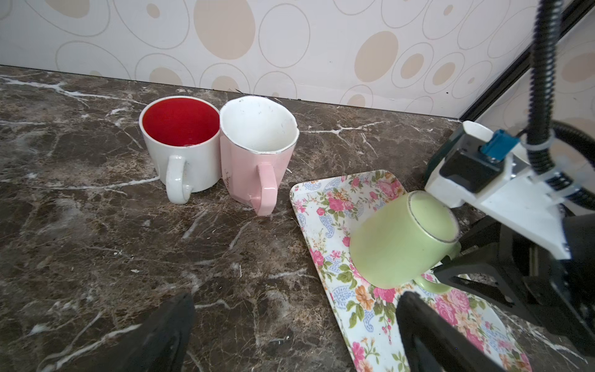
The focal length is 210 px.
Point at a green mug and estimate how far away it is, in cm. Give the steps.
Position in the image: (396, 241)
Endpoints: (401, 285), (410, 192)
Span in pixels = sqrt((410 - 401)^2 + (285 - 192)^2) = 93 px
Physical span: about 10.4 cm
Distance from the camera = focal length * physical span / span in pixels = 210 * 10.4 / 93 = 23.5 cm
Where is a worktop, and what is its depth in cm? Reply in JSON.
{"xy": [96, 241], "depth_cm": 21.5}
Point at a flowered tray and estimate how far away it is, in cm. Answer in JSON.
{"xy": [324, 206], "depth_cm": 31.4}
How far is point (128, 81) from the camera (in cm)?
36.6
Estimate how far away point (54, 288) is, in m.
0.19
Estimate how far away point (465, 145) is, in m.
0.16
